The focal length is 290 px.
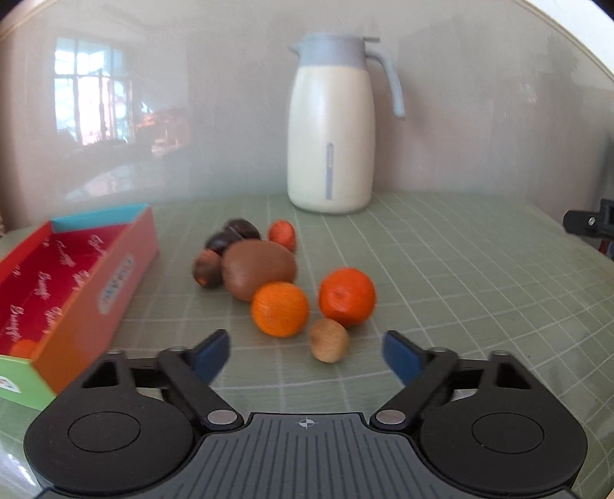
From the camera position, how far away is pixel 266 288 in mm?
192

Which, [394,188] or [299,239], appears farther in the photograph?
[394,188]

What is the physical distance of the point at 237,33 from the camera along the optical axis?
35.0cm

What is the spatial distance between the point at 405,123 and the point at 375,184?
131 millimetres

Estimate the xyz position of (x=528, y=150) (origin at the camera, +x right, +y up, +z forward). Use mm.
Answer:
(533, 276, 493)

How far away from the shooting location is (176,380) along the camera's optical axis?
7.3cm

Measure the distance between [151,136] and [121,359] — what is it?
0.48 meters

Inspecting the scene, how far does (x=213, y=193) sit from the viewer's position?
489mm

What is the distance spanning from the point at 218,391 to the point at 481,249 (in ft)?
1.07

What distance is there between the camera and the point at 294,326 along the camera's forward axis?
185mm

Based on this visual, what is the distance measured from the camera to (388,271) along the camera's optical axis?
0.887 ft

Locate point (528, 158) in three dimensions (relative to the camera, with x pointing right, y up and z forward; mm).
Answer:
(535, 259, 503)

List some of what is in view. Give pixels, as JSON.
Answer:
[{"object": "box", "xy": [73, 292]}]

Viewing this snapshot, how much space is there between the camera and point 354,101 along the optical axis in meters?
0.32

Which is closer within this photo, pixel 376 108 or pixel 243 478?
pixel 243 478

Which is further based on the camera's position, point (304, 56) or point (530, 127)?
point (530, 127)

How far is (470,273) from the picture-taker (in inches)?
10.51

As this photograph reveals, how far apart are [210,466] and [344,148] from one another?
1.194 feet
